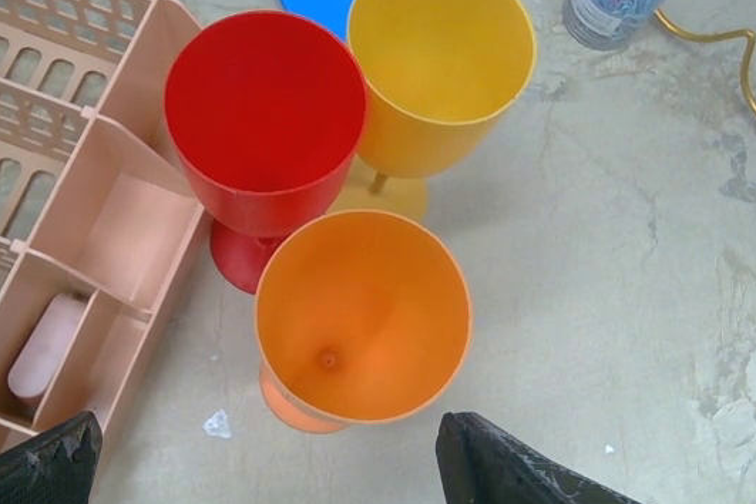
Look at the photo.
1. To drag the yellow cup at pixel (x=440, y=34) away from the red cup at pixel (x=265, y=81), should I pull it rightward in the picture?
yes
2. Using column numbers that increase to the right, is the column of the red cup at pixel (x=265, y=81) the smaller number compared with the yellow cup at pixel (x=440, y=34)?
yes
